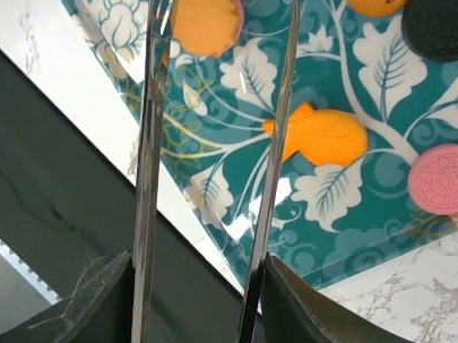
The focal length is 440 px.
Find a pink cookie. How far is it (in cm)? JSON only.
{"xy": [448, 178], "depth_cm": 26.9}
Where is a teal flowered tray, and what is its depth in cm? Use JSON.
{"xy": [345, 219], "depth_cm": 29.7}
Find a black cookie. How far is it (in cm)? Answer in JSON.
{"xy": [448, 17], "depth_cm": 23.8}
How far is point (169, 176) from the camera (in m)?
0.318
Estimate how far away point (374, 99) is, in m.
0.270
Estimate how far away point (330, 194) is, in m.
0.294
